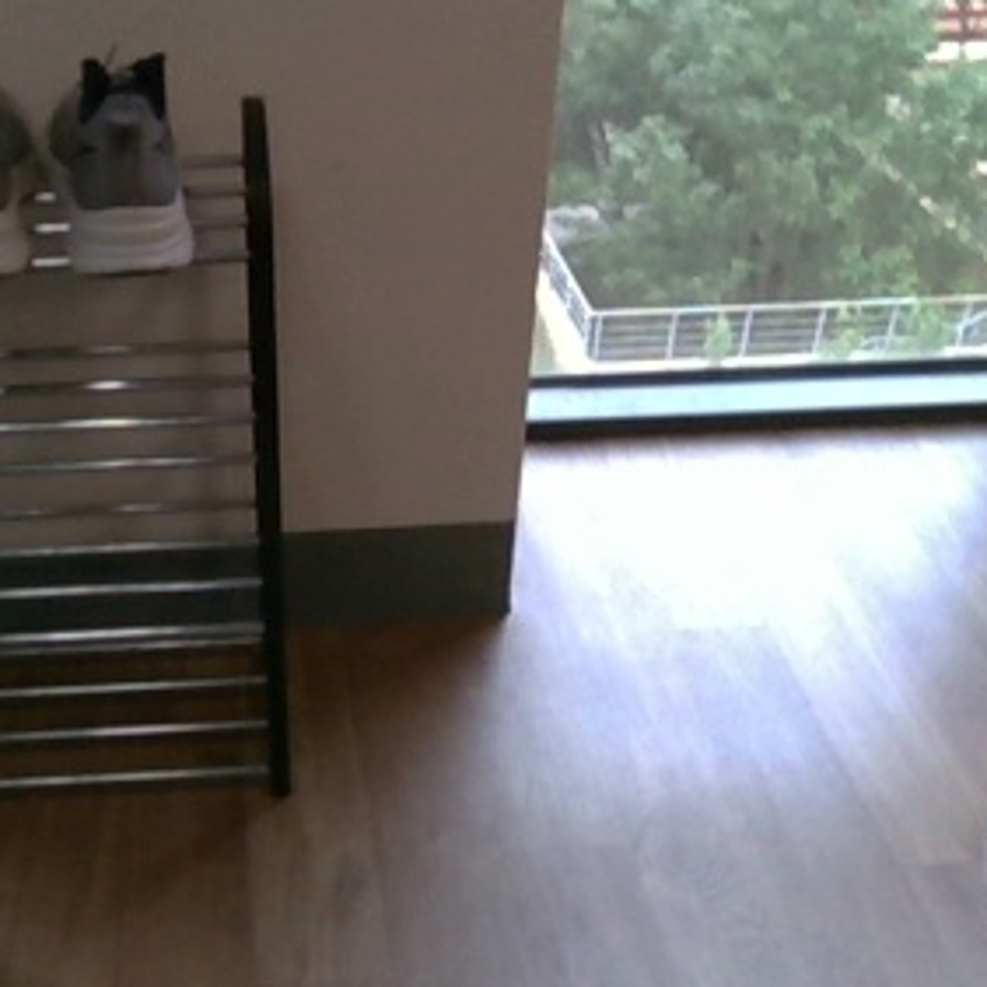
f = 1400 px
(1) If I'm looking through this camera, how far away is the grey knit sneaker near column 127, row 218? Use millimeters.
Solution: Depth: 936mm.
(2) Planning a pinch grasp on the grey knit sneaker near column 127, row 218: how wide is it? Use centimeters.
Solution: Looks like 7.5cm.
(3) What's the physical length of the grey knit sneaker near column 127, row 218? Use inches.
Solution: Around 5.4in long.
